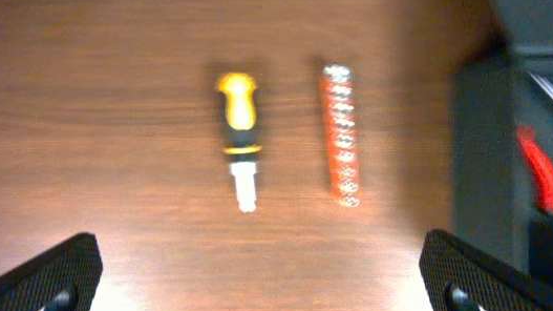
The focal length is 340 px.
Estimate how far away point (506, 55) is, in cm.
23.5
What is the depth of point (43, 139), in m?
0.313
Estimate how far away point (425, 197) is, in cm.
30.5
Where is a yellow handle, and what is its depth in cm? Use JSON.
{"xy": [237, 85], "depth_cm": 27.9}
